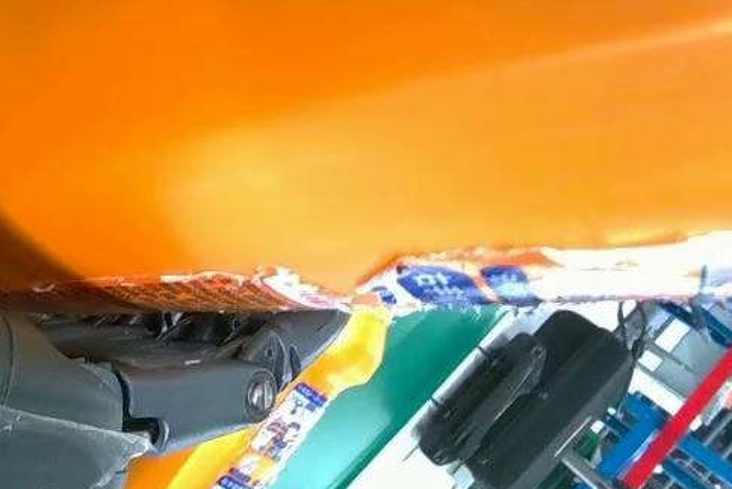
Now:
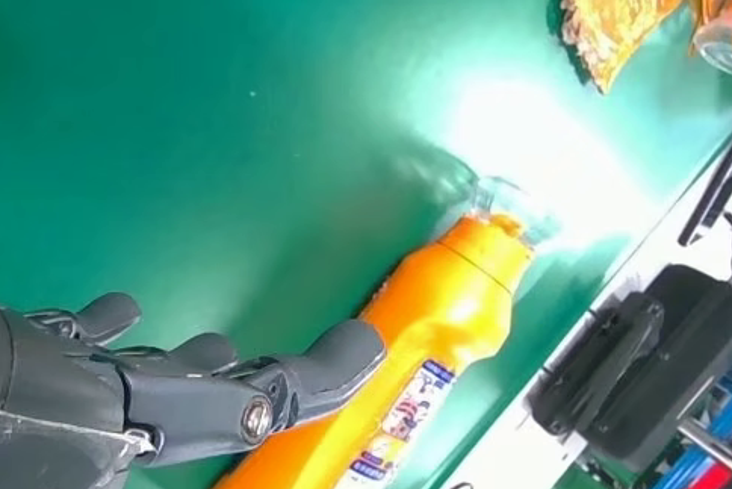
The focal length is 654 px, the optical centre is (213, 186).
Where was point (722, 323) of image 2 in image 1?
[599, 367]
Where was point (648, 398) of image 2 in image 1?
[527, 435]
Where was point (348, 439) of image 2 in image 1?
[217, 457]
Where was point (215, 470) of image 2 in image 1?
hidden
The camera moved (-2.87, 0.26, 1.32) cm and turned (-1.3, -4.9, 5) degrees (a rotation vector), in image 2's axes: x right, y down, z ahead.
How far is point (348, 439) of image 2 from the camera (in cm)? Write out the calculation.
Match in image 1: (217, 457)
Lens distortion: small
Corrected for the turn = (217, 457) rotated by (1.3, 4.9, -5) degrees = (296, 437)
Disparity in x = 296 - 348 = -52 px
Pixels from centre = 296 - 213 = 83 px
Depth = (focal length * move right - pixels from centre * move ahead) / disparity = (654 * (-2.87) - 83 * 1.32) / (-52) = (-1876.98 - 109.56) / (-52) = -1986.54 / (-52) = 38.2 cm
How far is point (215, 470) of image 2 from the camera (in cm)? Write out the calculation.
Match in image 1: hidden, so can't triangulate
Depth ~ 42.2 cm
